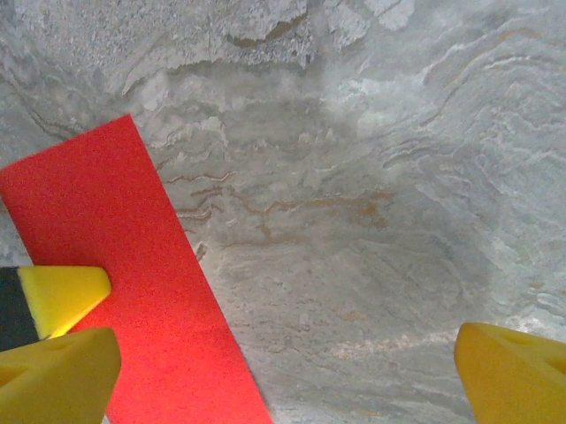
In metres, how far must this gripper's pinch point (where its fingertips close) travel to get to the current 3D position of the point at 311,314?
0.07

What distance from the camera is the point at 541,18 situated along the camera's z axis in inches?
3.86

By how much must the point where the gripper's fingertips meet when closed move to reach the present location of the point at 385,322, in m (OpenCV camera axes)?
(0.041, 0.010, 0.049)

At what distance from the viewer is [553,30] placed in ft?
0.32

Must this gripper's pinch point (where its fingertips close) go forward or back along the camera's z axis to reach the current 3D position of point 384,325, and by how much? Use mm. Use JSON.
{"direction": "forward", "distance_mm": 50}

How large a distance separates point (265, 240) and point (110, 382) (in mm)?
89

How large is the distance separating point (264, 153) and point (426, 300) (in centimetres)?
9.1

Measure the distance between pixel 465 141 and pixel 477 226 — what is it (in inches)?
1.15

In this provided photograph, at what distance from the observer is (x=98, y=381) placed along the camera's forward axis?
85mm

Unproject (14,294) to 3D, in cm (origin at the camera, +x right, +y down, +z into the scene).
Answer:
(-12.1, 3.7, 15.3)

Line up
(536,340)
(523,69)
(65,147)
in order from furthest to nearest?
(65,147) → (523,69) → (536,340)

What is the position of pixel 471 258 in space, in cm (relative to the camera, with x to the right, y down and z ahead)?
(6.6, 1.6, 12.0)

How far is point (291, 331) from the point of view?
0.17 meters

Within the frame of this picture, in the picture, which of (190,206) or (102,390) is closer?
(102,390)

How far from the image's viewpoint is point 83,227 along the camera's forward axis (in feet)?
0.72

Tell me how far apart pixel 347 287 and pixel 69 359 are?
0.10 metres

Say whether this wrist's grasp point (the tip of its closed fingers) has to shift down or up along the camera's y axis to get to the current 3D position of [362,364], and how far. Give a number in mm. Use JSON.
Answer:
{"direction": "down", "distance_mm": 32}

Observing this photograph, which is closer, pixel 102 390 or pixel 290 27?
pixel 102 390

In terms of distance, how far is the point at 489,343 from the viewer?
0.08 metres

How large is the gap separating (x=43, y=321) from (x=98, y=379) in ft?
0.30

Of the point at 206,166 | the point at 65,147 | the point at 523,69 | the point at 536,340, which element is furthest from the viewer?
the point at 65,147

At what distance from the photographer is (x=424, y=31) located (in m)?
0.11

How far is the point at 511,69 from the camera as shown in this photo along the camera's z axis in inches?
4.09

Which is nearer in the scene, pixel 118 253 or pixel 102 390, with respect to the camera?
pixel 102 390

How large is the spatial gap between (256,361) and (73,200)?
0.513 feet

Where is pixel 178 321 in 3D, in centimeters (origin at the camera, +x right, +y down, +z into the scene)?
(-6.1, 6.3, 19.7)

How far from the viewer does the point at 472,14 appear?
10.6 cm
